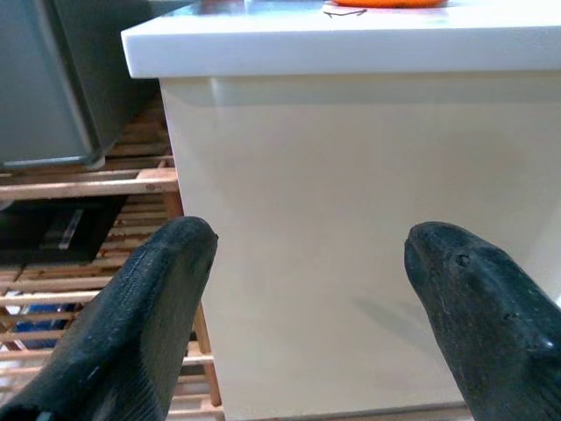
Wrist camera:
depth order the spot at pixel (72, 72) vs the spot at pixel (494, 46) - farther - The spot at pixel (72, 72).
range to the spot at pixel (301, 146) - 14.7 inches.
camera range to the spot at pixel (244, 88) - 13.1 inches.
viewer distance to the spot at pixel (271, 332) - 21.9 inches.
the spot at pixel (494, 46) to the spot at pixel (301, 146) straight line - 7.6 inches.
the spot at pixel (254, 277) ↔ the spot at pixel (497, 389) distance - 16.9 inches.
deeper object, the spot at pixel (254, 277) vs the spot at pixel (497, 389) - The spot at pixel (254, 277).
